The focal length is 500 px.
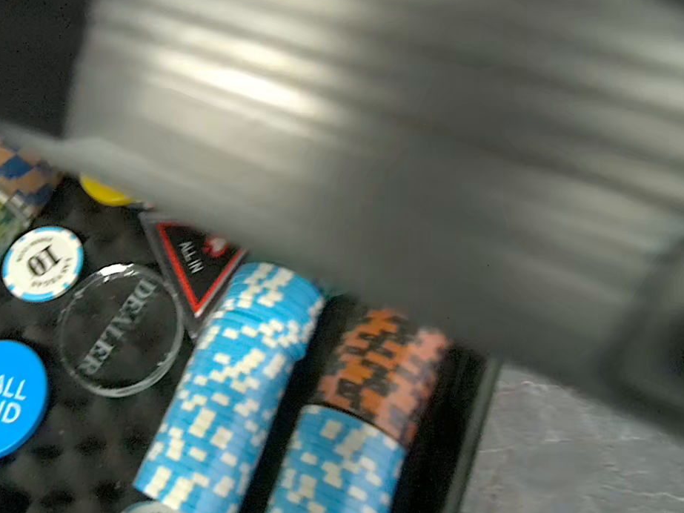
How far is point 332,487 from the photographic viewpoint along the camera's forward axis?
174 mm

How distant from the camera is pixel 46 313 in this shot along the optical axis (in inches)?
8.18

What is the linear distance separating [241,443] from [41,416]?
89 mm

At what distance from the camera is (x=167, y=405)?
197 millimetres

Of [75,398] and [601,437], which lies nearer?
[75,398]

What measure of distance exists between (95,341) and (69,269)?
1.53 inches

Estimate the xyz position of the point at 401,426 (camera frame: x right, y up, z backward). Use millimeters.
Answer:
(20, -59, -195)

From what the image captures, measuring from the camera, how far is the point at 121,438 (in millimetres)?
189

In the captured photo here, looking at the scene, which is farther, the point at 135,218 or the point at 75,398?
the point at 135,218

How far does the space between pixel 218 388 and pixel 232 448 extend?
21mm

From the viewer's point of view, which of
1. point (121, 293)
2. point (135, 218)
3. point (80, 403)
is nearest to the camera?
point (80, 403)

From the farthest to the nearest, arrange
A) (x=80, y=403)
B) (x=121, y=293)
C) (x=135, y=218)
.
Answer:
(x=135, y=218) > (x=121, y=293) > (x=80, y=403)

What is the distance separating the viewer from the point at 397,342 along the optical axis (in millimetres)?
208

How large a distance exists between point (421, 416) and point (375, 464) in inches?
1.34

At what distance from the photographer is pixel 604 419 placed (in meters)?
0.259

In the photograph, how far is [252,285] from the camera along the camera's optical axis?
0.209 m

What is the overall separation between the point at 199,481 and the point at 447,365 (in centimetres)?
11.2

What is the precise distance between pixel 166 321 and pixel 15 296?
79mm

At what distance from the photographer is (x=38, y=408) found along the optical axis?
0.595 feet

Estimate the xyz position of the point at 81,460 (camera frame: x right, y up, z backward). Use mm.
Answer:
(-106, -79, -182)

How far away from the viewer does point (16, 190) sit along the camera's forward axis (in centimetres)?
21.7

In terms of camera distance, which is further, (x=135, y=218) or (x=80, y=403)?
(x=135, y=218)

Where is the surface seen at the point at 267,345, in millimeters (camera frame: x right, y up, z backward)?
(-30, -33, -197)
